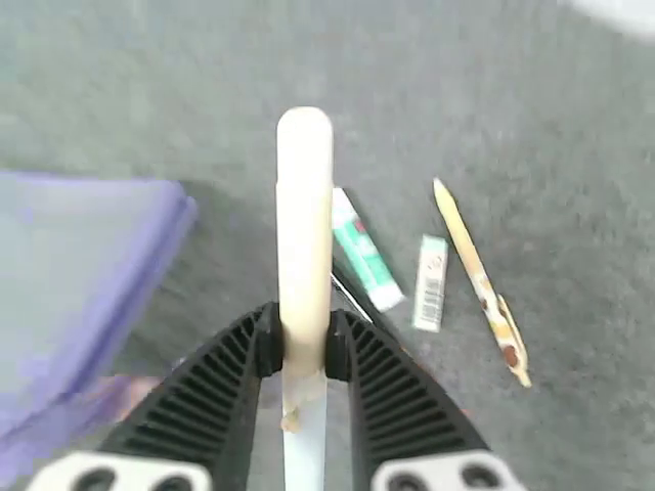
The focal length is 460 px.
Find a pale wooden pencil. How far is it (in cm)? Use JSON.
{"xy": [476, 281], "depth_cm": 30.6}
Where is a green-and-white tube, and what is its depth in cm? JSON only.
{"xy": [363, 257], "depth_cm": 29.3}
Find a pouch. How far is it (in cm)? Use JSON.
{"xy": [72, 266], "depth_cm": 29.9}
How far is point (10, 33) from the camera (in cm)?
31.9
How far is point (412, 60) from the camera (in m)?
0.33
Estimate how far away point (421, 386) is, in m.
0.10
